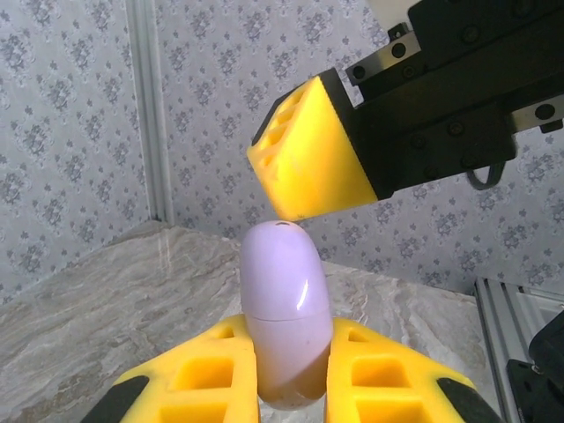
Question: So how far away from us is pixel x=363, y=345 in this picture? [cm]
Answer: About 7.4 centimetres from the camera.

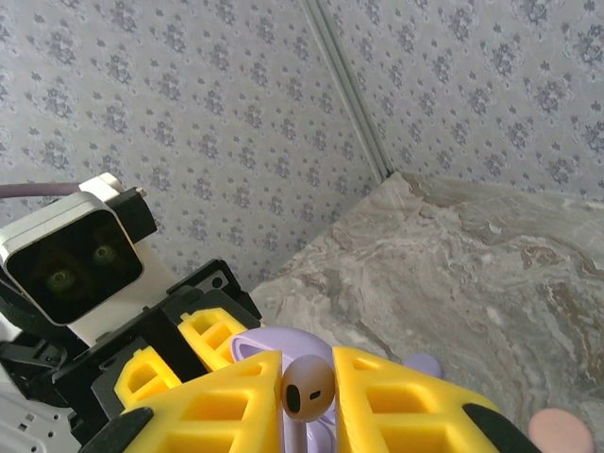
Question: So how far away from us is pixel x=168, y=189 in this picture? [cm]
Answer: About 73.0 centimetres from the camera.

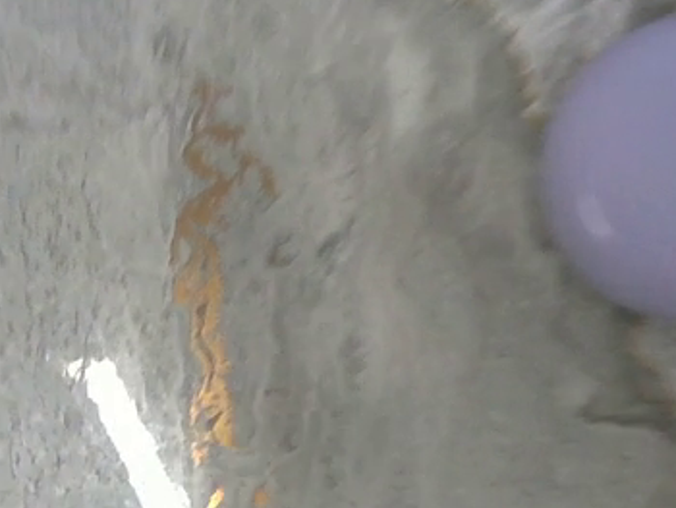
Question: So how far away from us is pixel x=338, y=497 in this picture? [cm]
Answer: About 14.1 centimetres from the camera.

